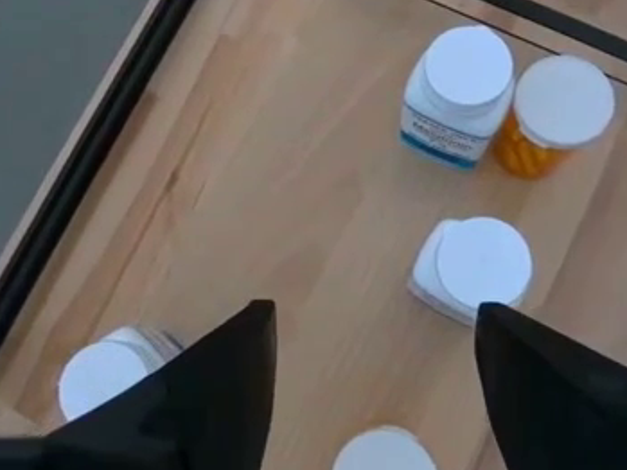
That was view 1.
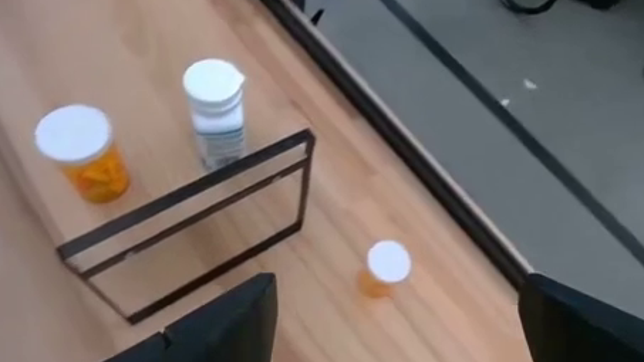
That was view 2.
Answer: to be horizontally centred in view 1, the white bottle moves left.
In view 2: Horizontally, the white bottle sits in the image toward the left.
